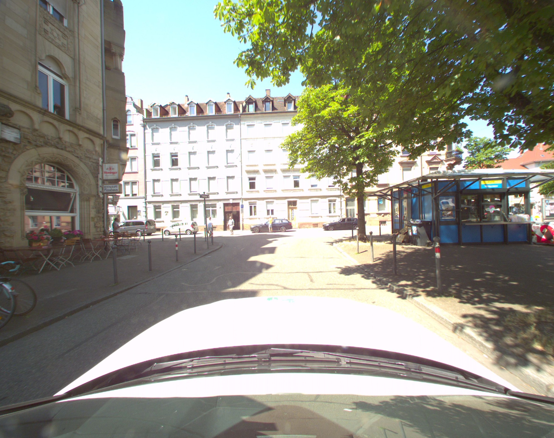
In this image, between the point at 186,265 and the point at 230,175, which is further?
the point at 230,175

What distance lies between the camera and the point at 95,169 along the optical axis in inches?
357

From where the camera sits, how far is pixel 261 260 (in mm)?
7586

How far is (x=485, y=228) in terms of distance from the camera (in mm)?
8449

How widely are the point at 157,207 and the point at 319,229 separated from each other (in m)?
22.3

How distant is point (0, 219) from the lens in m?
6.08

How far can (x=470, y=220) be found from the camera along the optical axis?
28.0ft

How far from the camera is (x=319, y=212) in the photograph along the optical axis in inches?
1096

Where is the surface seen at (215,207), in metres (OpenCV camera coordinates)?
(-9.18, -1.34, 28.88)

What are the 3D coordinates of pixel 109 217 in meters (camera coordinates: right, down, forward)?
(-8.34, -0.02, 10.11)

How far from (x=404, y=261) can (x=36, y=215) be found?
1251cm

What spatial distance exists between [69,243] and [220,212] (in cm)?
2045

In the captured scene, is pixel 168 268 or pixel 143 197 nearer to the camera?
pixel 168 268

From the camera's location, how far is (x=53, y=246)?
7.40m

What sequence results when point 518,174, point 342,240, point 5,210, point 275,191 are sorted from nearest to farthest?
1. point 5,210
2. point 518,174
3. point 342,240
4. point 275,191

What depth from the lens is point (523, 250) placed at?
23.0 ft

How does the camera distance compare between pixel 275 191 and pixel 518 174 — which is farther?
pixel 275 191

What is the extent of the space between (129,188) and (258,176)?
18.0 meters

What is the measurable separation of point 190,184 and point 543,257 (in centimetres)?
3079

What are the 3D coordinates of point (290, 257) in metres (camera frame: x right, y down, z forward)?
(0.36, 1.53, 8.06)

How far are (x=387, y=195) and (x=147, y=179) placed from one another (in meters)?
30.0

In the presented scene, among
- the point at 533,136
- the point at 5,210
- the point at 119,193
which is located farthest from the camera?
the point at 119,193

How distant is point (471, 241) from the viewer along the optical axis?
8463 millimetres
